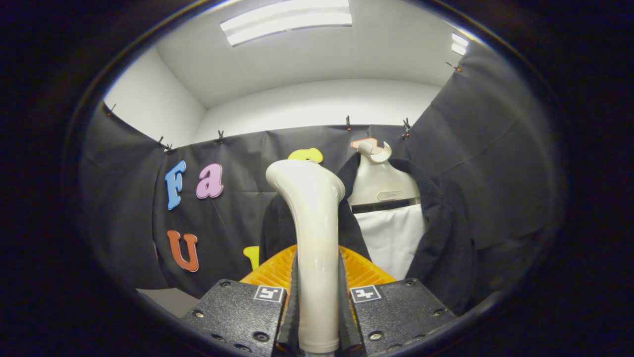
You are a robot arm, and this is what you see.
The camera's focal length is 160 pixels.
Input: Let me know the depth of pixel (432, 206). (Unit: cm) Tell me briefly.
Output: Approximately 20.6 centimetres.
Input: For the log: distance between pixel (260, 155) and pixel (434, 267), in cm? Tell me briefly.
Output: Roughly 87.4 centimetres.
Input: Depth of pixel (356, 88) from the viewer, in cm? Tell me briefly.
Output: Estimated at 110.2 centimetres.
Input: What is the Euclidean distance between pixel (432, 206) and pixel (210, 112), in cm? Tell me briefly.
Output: Close to 192.0 centimetres.
